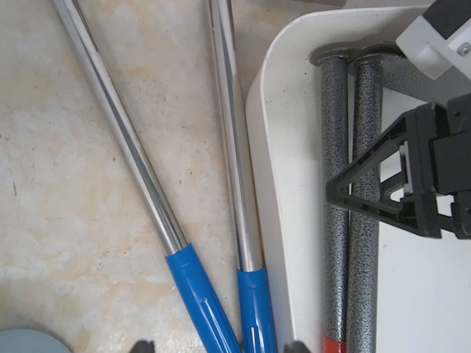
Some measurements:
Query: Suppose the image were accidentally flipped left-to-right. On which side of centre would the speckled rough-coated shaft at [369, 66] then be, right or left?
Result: left
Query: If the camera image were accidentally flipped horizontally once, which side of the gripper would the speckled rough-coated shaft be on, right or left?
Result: left
